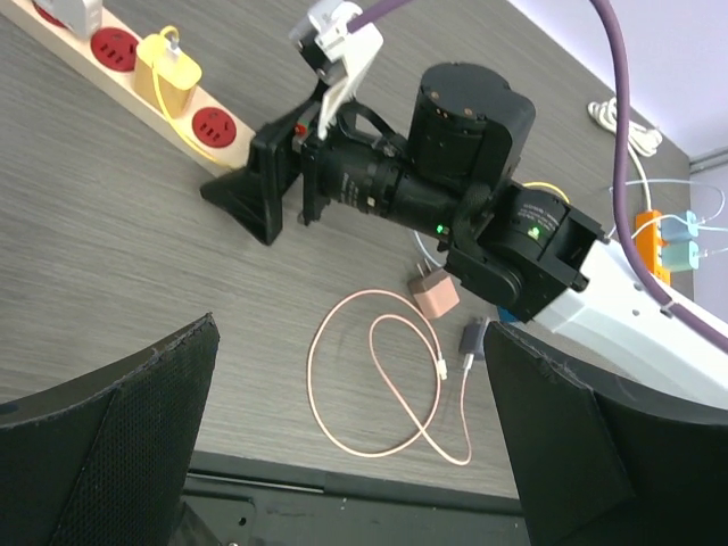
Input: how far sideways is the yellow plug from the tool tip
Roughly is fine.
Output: 0.13 meters left
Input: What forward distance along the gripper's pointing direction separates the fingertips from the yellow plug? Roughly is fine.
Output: 0.24 meters
